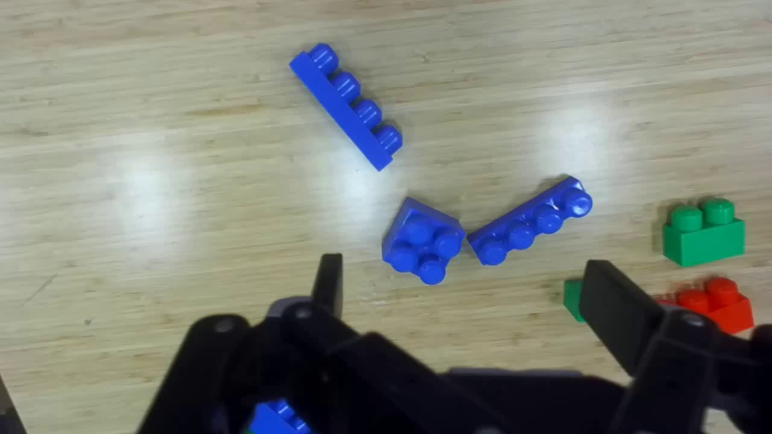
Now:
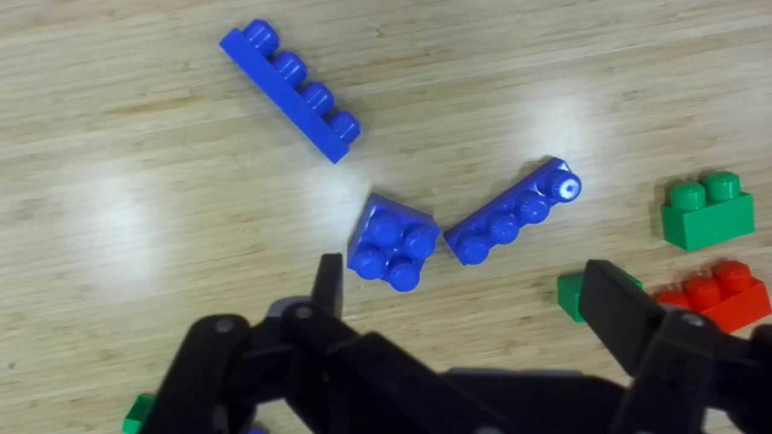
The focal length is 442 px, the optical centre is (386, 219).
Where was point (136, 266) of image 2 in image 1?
[199, 245]
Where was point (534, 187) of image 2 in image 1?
[550, 201]
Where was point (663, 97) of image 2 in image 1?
[672, 129]
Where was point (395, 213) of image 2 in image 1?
[427, 216]
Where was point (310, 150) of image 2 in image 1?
[357, 157]
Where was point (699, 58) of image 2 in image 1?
[708, 97]
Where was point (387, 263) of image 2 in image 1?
[418, 258]
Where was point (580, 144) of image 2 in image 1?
[594, 166]
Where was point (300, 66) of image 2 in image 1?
[355, 85]
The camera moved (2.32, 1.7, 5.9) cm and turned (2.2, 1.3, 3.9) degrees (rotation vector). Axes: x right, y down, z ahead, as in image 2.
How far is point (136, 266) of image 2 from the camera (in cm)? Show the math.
In image 1: (199, 245)
Lens distortion: small
Corrected for the turn = (199, 245) rotated by (-2.2, -1.3, -3.9) degrees = (189, 276)
Parallax in x = 189 - 136 = 53 px
Pixels from centre = 189 - 386 = -197 px
Depth = (focal length * move right - pixels from centre * move ahead) / parallax = (442 * 2.32 - (-197) * 5.9) / 53 = (1025.44 - (-1162.3)) / 53 = 2187.74 / 53 = 41.3 cm
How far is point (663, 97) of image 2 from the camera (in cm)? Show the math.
In image 1: (672, 129)
Lens distortion: small
Corrected for the turn = (672, 129) rotated by (-2.2, -1.3, -3.9) degrees = (650, 129)
Parallax in y = 129 - 97 = 32 px
Pixels from centre = 129 - 219 = -90 px
Depth = (focal length * move down - pixels from centre * move ahead) / parallax = (442 * 1.7 - (-90) * 5.9) / 32 = (751.4 - (-531)) / 32 = 1282.4 / 32 = 40.1 cm
